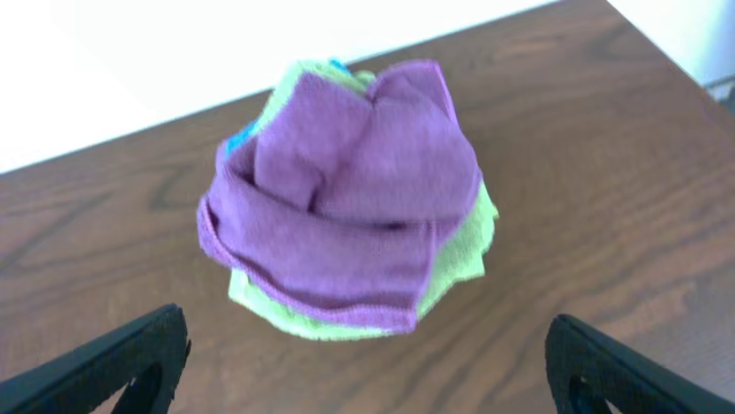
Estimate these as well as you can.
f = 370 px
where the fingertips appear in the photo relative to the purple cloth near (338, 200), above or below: below
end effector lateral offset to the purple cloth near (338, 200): left by 1.5 cm
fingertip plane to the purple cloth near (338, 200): 12.0 cm
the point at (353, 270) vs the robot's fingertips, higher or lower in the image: higher
